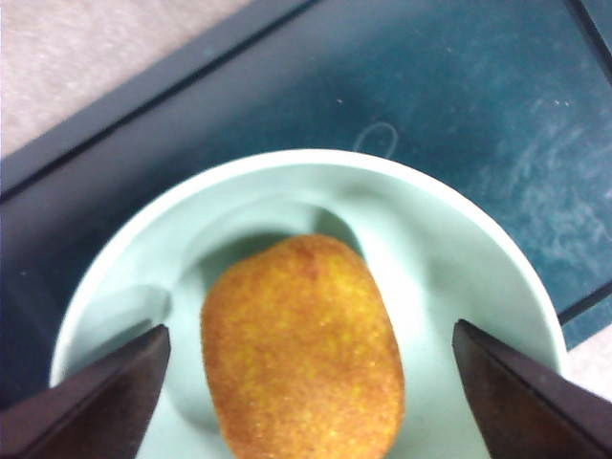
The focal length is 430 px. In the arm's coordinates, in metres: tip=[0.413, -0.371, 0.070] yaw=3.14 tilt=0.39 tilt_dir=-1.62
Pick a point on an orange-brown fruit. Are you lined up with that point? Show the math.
Orange-brown fruit: pixel (301, 355)
Going straight down, the gripper lands at: (316, 334)
Gap right in the picture ~ -0.004 m
Gap up in the picture ~ -0.002 m
Picture right, in the arm's axes = (cos(yaw), sin(yaw)) = (cos(3.14), sin(3.14)) = (-1.000, 0.002)
Picture up, in the arm's axes = (-sin(yaw), cos(yaw)) = (-0.002, -1.000)
Move = gap right * picture right + gap up * picture up = -0.004 * (-1.000, 0.002) + (-0.002) * (-0.002, -1.000) = (0.004, 0.002) m
New position = tip + move = (0.413, -0.371) + (0.004, 0.002) = (0.417, -0.369) m
Distance to move = sqrt(0.004**2 + 0.002**2) = 0.004 m
Lined up (within 0.02 m)? 0.004 < 0.02, so yes
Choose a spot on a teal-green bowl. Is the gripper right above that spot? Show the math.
Teal-green bowl: pixel (459, 259)
Going straight down, the gripper lands at: (316, 334)
Gap right in the picture ~ 0.041 m
Gap up in the picture ~ 0.021 m
Picture right, in the arm's axes = (cos(yaw), sin(yaw)) = (cos(3.14), sin(3.14)) = (-1.000, 0.002)
Picture up, in the arm's axes = (-sin(yaw), cos(yaw)) = (-0.002, -1.000)
Move = gap right * picture right + gap up * picture up = 0.041 * (-1.000, 0.002) + 0.021 * (-0.002, -1.000) = (-0.041, -0.021) m
New position = tip + move = (0.413, -0.371) + (-0.041, -0.021) = (0.372, -0.392) m
Distance to move = sqrt((-0.041)**2 + (-0.021)**2) = 0.046 m
Lined up (within 0.02 m)? 0.046 >= 0.02, so no
